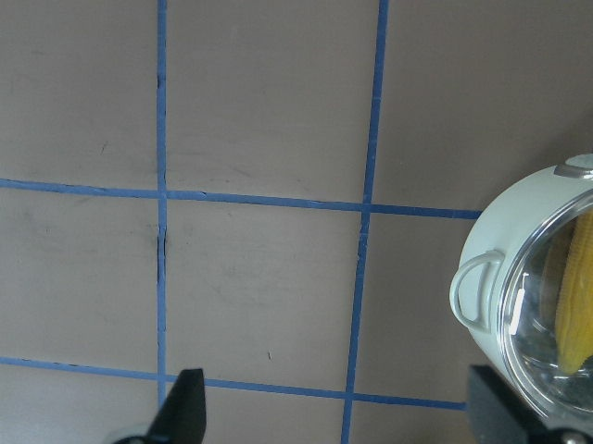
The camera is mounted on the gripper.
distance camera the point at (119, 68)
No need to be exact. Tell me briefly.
The distance from the camera to the point at (119, 68) is 49 centimetres.

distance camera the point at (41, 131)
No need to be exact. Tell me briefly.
Looking through the camera, the point at (41, 131) is about 51 centimetres away.

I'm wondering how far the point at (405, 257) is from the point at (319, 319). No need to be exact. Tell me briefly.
As the crow flies, the point at (319, 319) to the point at (405, 257) is 13 centimetres.

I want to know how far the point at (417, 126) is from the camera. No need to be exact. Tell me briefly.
The camera sees the point at (417, 126) at a depth of 47 centimetres.

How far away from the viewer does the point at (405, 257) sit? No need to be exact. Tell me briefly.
The point at (405, 257) is at a depth of 50 centimetres.

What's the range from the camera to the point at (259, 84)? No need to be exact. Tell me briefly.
The camera is separated from the point at (259, 84) by 48 centimetres.

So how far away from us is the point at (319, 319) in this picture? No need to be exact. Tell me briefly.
The camera sees the point at (319, 319) at a depth of 52 centimetres.

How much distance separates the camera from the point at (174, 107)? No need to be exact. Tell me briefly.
The camera is separated from the point at (174, 107) by 49 centimetres.

